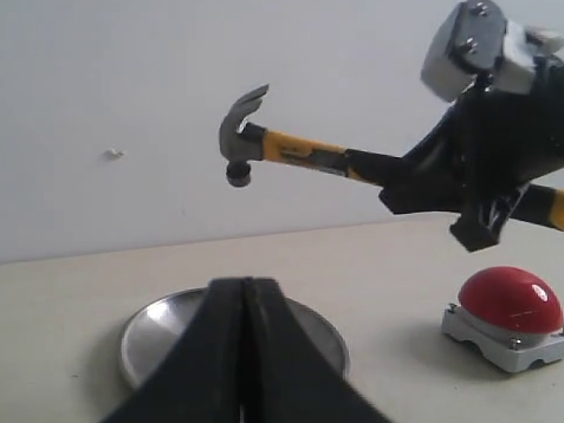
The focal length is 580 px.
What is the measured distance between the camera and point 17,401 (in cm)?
44.7

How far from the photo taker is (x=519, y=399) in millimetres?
516

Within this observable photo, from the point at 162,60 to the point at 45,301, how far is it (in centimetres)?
28.7

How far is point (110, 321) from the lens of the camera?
1.839 feet

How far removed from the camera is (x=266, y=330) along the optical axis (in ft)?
0.31

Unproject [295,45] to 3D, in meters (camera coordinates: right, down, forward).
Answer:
(0.016, -0.204, 0.706)

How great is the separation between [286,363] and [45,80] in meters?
0.59

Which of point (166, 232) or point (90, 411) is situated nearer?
point (90, 411)

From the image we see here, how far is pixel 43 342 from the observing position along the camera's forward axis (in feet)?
1.71

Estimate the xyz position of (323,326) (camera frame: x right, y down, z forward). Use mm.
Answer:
(38, 107, 561)

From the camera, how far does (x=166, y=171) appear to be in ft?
2.29

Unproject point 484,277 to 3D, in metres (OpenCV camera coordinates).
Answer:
(0.192, 0.061, 0.581)

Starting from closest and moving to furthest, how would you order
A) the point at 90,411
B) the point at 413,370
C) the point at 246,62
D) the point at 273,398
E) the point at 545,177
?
the point at 273,398 < the point at 90,411 < the point at 413,370 < the point at 246,62 < the point at 545,177

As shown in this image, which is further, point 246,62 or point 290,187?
point 290,187

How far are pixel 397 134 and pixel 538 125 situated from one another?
1.664 ft

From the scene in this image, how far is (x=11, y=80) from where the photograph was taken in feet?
1.90

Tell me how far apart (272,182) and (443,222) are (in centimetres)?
29.7

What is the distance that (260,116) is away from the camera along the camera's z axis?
0.72 m

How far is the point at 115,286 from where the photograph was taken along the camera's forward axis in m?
0.62

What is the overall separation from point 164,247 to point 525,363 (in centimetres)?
41.4

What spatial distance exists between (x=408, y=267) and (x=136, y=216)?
1.117ft

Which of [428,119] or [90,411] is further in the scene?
[428,119]

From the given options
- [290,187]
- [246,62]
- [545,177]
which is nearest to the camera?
[246,62]
